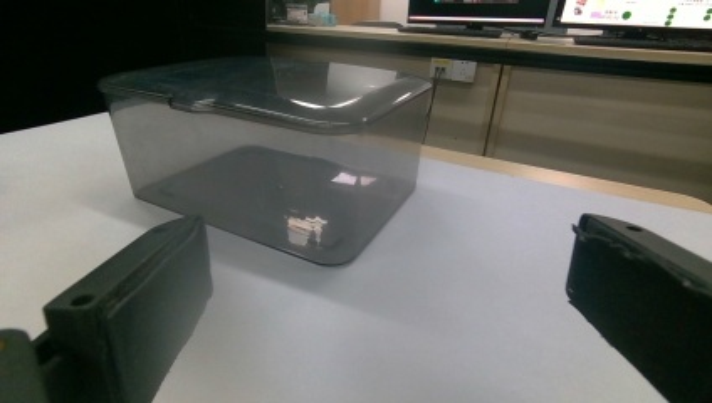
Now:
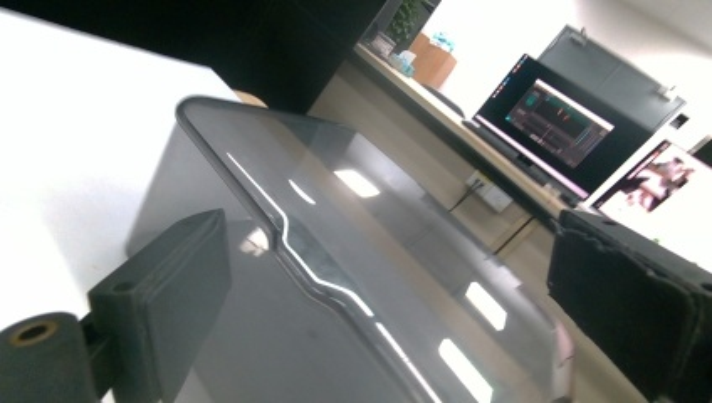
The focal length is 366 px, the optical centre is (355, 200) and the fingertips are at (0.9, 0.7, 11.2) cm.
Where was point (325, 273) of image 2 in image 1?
[200, 96]
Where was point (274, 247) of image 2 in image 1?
[171, 106]
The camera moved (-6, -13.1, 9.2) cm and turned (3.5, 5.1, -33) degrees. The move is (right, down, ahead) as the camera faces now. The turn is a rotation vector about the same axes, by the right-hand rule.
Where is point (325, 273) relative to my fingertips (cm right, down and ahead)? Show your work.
In image 1: (200, 96)
Lens distortion: small
Corrected for the turn = (200, 96) rotated by (-3.5, -5.1, 33) degrees = (244, 39)
Shift in y = 39 - 273 = -234 px
Pixels from centre = 39 - 200 = -161 px
Depth = (focal length × move down - pixels from centre × move ahead) / shift = (366 × (-13.1) - (-161) × 9.2) / (-234) = (-4794.6 - (-1481.2)) / (-234) = -3313.4 / (-234) = 14.2 cm
Right of the camera = (x - centre x) × depth / focal length = (325 - 355) × 14.2 / 366 = -1.2 cm
Down from the camera = (y - centre y) × depth / focal length = (273 - 200) × 14.2 / 366 = 2.8 cm
From the fingertips = (right, down, depth) - fingertips = (-1.2, 2.8, 14.2) - (0.9, 0.7, 11.2) = (-2.1, 2.1, 3.0) cm
Between the fingers? no
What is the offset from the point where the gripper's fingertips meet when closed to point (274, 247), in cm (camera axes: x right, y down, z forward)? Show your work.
In image 1: (171, 106)
Lens distortion: small
Corrected for the turn = (171, 106) rotated by (-3.5, -5.1, 33) degrees = (213, 30)
Shift in y = 30 - 247 = -217 px
Pixels from centre = 30 - 200 = -170 px
Depth = (focal length × move down - pixels from centre × move ahead) / shift = (366 × (-13.1) - (-170) × 9.2) / (-217) = (-4794.6 - (-1564)) / (-217) = -3230.6 / (-217) = 14.9 cm
Right of the camera = (x - centre x) × depth / focal length = (274 - 355) × 14.9 / 366 = -3.3 cm
Down from the camera = (y - centre y) × depth / focal length = (247 - 200) × 14.9 / 366 = 1.9 cm
From the fingertips = (right, down, depth) - fingertips = (-3.3, 1.9, 14.9) - (0.9, 0.7, 11.2) = (-4.2, 1.2, 3.7) cm
Between the fingers? no
